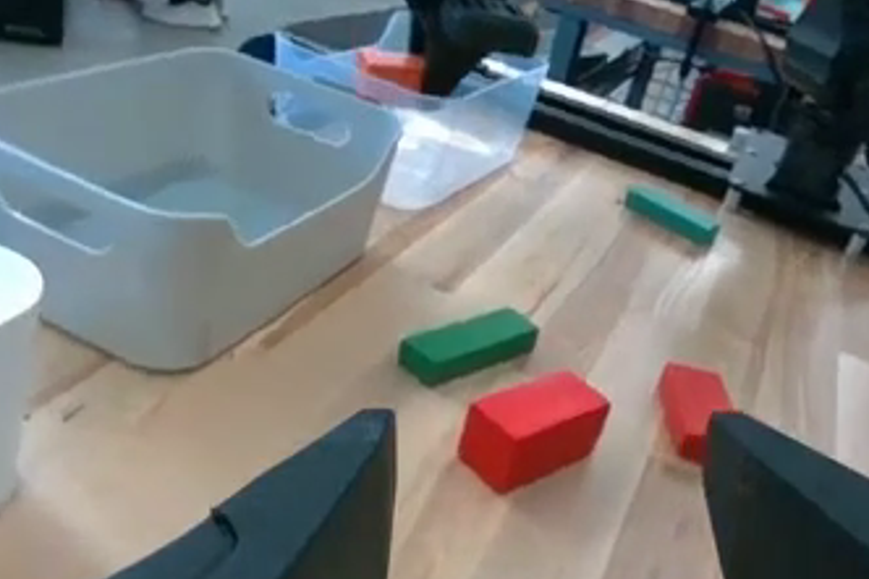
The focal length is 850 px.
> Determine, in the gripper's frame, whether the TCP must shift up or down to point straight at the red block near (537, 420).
down
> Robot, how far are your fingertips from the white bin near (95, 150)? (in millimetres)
approx. 405 mm
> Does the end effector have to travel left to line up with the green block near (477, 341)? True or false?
true
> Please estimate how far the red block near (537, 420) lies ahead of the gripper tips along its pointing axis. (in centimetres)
approx. 21.8 cm
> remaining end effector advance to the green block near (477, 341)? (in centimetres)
approx. 29.4 cm
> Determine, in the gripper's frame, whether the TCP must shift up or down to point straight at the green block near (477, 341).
down
